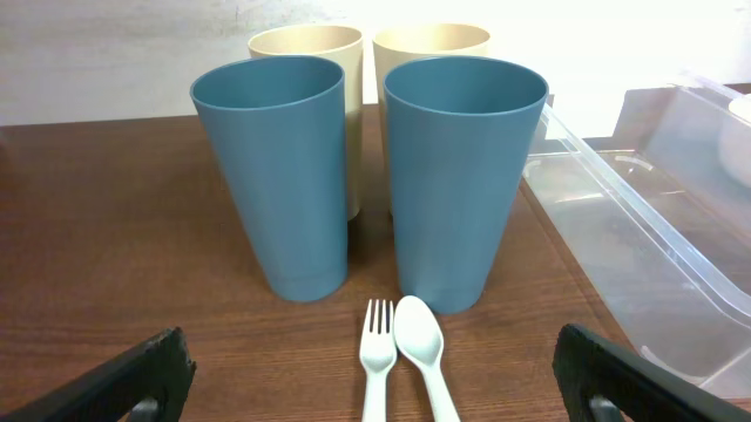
> Range to the container near 601,175 in centimeters? Reply in plain English.
From where the picture was taken, the container near 601,175 is about 24.5 centimetres away.
> From fingertips to the white fork, what's the distance in centimeters? Reply in plain English.
The Euclidean distance from the gripper fingertips to the white fork is 18.2 centimetres.
> The gripper needs to line up with the container near 601,175; what side-to-side move does that take in centimeters? Reply in plain English.
The lateral move that lines the hand up with the container near 601,175 is 14.5 centimetres to the right.
